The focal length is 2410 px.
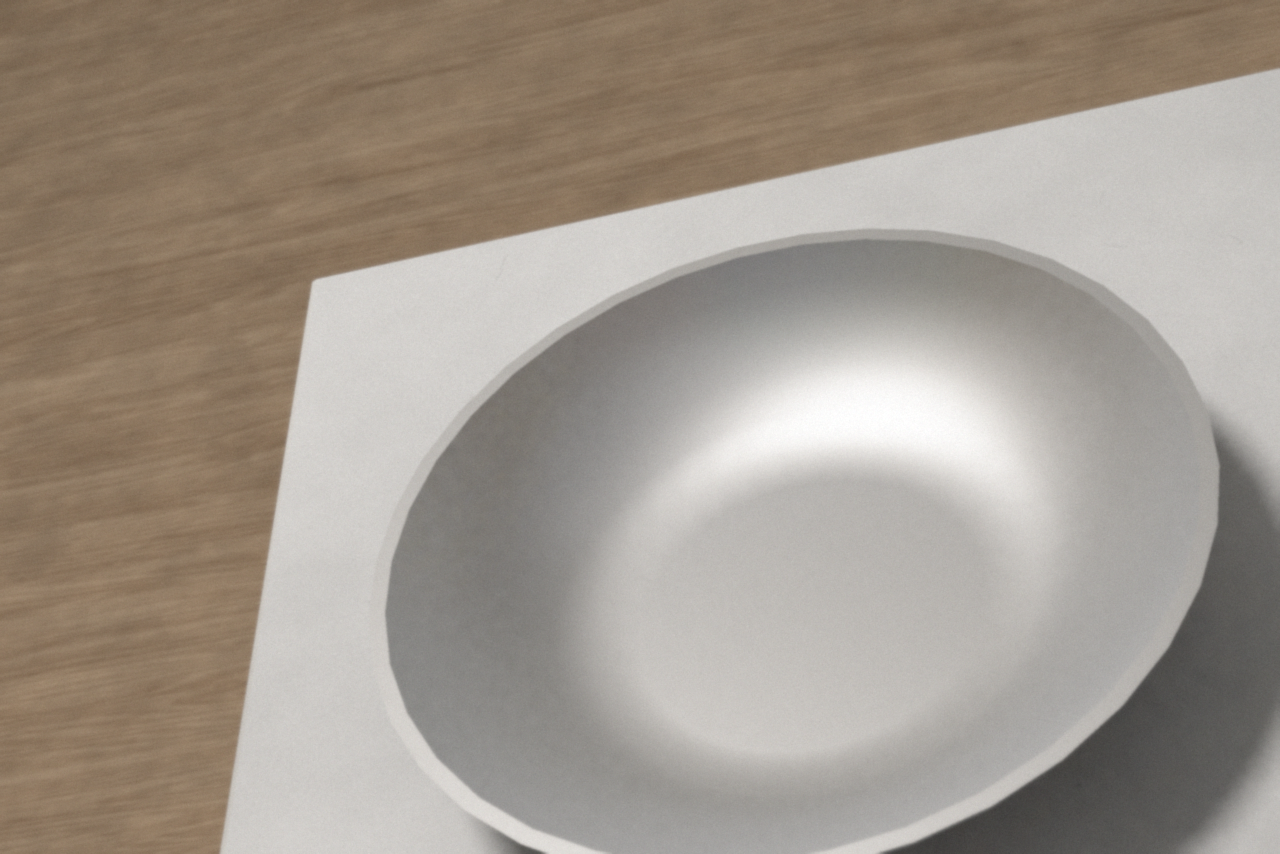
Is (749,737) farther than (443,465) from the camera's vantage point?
No

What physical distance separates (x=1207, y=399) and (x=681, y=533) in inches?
3.86

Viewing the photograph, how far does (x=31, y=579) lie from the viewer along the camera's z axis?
1911 millimetres

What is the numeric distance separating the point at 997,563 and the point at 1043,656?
0.03 metres

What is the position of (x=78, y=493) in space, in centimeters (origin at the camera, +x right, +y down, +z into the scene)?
(-45.9, 5.4, 197.1)

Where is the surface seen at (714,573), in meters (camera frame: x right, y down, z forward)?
(0.013, 0.026, 0.433)

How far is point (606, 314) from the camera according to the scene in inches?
17.92

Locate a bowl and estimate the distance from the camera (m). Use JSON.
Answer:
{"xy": [795, 550], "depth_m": 0.431}

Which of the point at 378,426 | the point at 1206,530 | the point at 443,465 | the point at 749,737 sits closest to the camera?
the point at 1206,530

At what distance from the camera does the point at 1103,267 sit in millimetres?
468

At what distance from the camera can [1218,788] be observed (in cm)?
37.6

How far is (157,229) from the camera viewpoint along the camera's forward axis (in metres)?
2.21

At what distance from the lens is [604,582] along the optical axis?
17.26 inches

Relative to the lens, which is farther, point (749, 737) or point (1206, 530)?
point (749, 737)

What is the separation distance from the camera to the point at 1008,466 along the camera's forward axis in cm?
42.9

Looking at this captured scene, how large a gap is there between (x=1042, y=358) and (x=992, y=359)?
0.035 ft

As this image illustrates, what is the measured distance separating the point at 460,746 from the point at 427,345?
13.3 centimetres

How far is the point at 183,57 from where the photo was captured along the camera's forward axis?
95.10 inches
